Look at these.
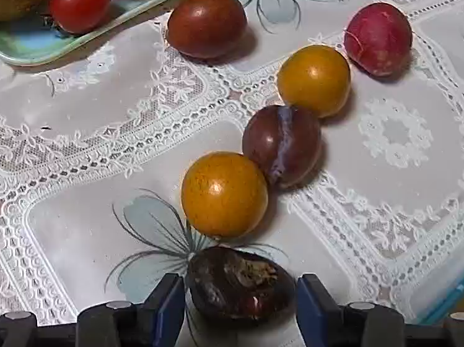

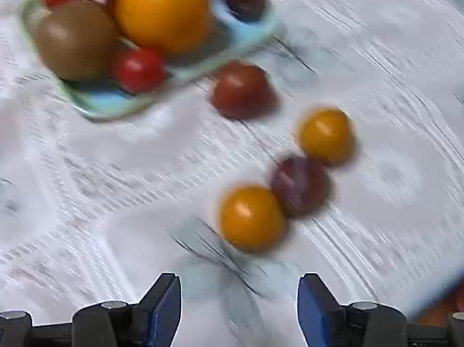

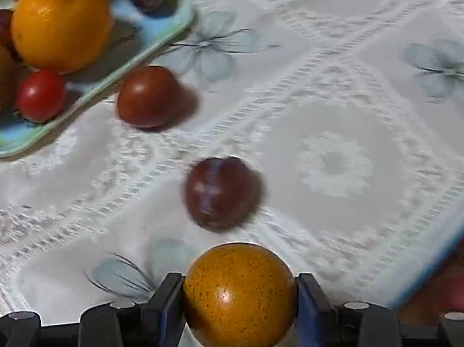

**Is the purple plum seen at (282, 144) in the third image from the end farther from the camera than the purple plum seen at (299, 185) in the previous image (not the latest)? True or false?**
false

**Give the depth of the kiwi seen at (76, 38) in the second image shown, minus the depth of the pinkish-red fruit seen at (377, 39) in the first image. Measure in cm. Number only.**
4.4

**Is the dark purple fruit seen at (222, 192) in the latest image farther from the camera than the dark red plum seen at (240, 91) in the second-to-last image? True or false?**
false

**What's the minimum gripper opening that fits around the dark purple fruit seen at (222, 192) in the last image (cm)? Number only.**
4.1

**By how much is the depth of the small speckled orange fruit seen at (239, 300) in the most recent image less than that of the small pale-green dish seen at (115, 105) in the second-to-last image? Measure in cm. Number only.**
17.5

